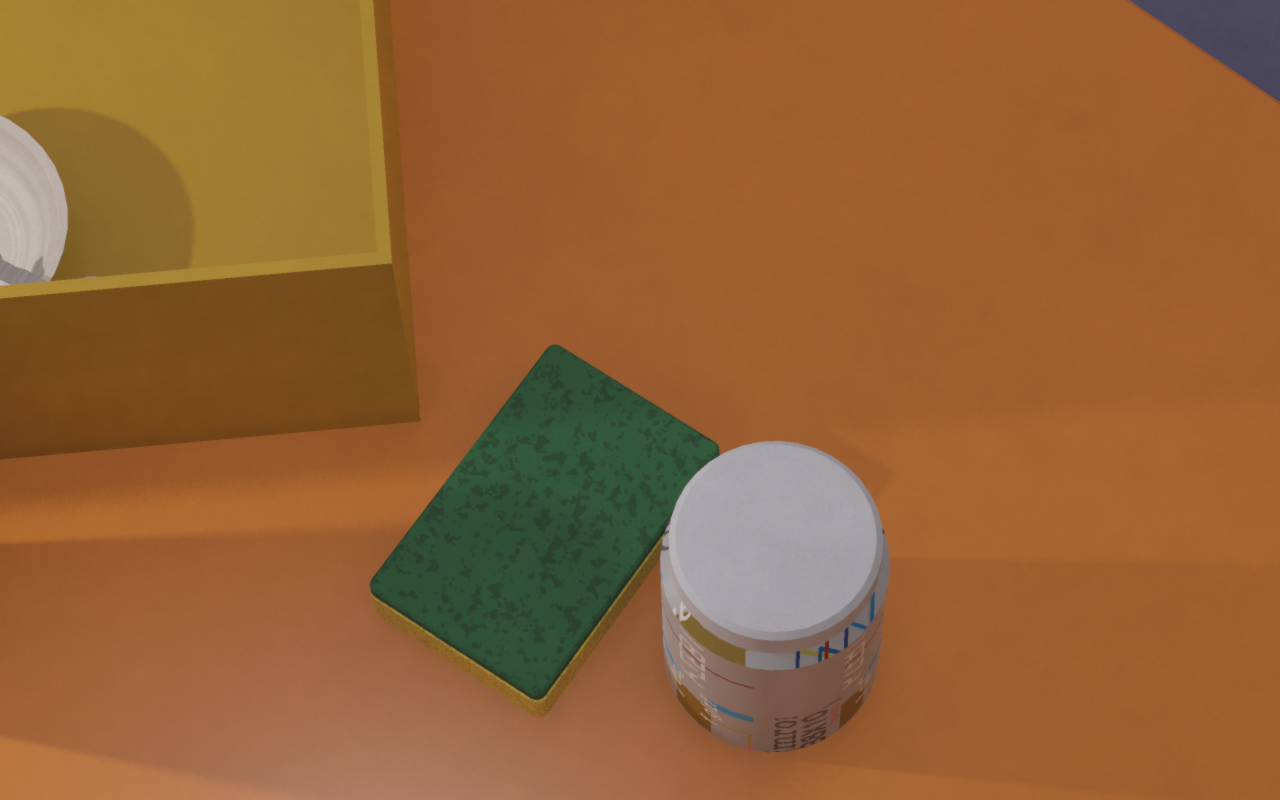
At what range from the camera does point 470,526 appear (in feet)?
3.909

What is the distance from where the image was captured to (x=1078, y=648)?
1197 mm

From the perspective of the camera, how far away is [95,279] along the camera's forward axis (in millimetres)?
1122

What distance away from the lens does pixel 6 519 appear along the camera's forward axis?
1221 millimetres

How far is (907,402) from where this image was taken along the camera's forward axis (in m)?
1.232

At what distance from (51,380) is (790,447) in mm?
239

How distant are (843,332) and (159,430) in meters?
0.228

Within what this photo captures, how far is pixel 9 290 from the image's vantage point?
1.121 metres

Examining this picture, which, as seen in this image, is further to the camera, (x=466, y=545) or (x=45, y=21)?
(x=45, y=21)

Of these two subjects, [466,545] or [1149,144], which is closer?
[466,545]

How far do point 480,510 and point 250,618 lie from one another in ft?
0.274

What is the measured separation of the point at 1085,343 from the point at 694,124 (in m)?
0.153

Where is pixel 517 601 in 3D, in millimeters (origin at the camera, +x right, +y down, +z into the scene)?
(-39, 64, 1181)

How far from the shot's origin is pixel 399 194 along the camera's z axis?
122.8 cm

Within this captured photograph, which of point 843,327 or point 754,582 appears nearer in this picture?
point 754,582

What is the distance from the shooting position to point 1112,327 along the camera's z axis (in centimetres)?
124.2

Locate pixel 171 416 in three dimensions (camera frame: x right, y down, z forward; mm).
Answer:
(-152, 5, 1211)
